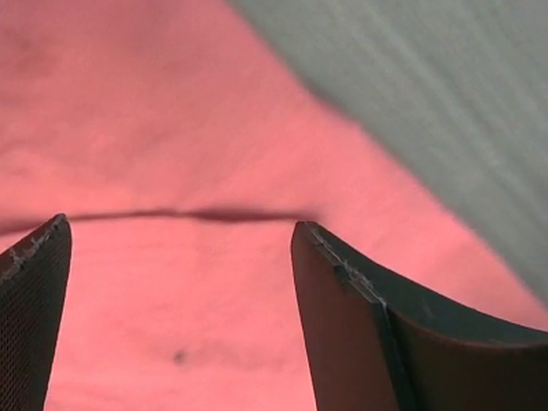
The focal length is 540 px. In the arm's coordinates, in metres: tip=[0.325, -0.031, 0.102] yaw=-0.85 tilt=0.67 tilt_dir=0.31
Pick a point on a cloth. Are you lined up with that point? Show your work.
Cloth: at (169, 248)
Going straight down, the gripper lands at: (126, 159)
Error right in the image ≈ 0.018 m
Error up in the image ≈ -0.042 m
Image right, in the arm's axes = (cos(yaw), sin(yaw)) = (cos(-0.85), sin(-0.85)) = (0.660, -0.751)
Image up, in the arm's axes = (-sin(yaw), cos(yaw)) = (0.751, 0.660)
Move = error right * image right + error up * image up = 0.018 * (0.660, -0.751) + (-0.042) * (0.751, 0.660) = (-0.020, -0.041) m
Goal = tip + move = (0.325, -0.031) + (-0.020, -0.041) = (0.305, -0.072) m
Length of the move = sqrt((-0.020)^2 + (-0.041)^2) = 0.046 m
Lined up (within 0.02 m)? 0.046 >= 0.02, so no
